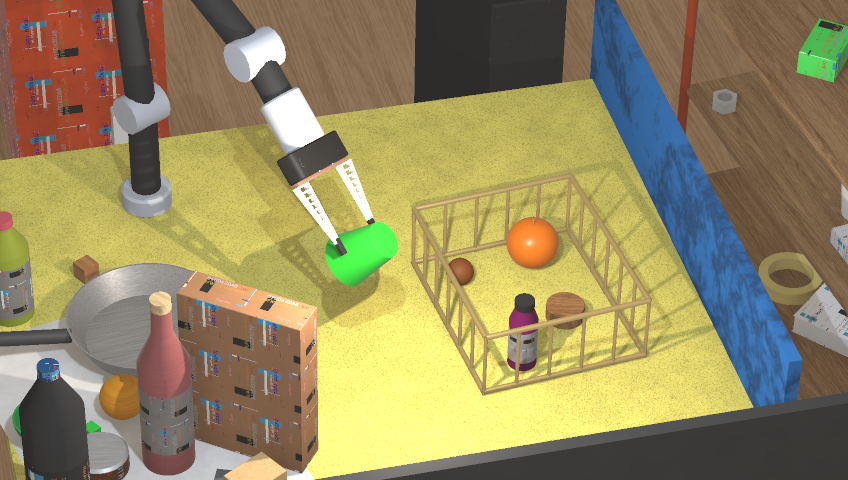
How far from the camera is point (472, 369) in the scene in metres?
4.252

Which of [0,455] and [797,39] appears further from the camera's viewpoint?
[0,455]

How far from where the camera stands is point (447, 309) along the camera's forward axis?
14.141 feet

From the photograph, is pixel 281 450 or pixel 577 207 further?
pixel 577 207

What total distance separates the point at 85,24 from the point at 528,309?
165.9 cm

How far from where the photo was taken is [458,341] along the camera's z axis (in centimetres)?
428.7

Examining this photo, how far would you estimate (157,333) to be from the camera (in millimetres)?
3941

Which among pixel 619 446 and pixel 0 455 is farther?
pixel 0 455

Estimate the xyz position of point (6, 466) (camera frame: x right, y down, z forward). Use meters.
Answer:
(-0.764, 0.414, 5.243)

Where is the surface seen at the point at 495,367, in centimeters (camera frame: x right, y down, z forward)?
(10.7, 19.0, 427.1)

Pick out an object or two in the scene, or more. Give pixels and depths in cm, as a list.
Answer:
- cylinder (564, 308): 433.6 cm
- bottle (165, 395): 398.5 cm

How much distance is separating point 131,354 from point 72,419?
1.495 feet

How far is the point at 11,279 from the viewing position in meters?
4.265

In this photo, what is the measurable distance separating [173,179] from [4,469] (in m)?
0.896

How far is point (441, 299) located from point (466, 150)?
1.224ft

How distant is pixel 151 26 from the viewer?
5.591 meters

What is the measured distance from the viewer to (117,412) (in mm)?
4136

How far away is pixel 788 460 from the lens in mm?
3827
